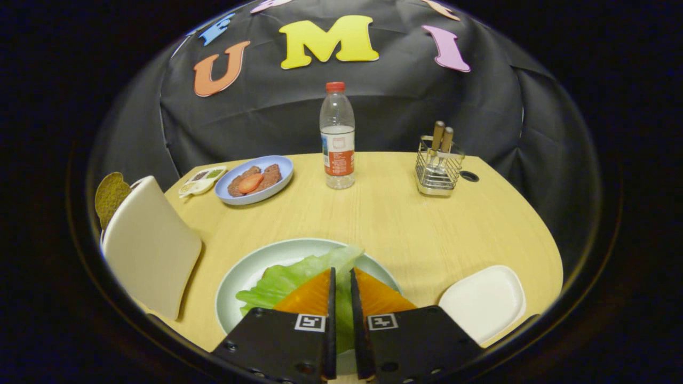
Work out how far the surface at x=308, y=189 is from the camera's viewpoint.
14.3 inches
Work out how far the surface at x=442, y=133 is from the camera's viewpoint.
8.1 inches
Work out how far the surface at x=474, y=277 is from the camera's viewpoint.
5.8 inches
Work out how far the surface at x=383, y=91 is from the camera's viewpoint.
19.2 inches
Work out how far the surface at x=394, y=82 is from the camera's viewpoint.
18.2 inches
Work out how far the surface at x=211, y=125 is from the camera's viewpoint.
19.9 inches
